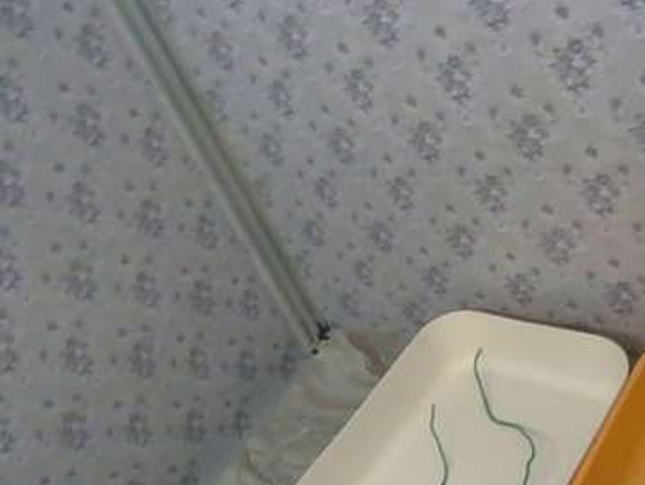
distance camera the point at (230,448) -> about 0.933 m
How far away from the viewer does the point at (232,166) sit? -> about 0.942 m
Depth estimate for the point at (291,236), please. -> about 0.983 m
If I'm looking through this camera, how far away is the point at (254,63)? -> about 0.809 m
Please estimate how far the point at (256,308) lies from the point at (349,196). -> about 0.249 m
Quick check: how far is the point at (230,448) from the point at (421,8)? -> about 0.605 m
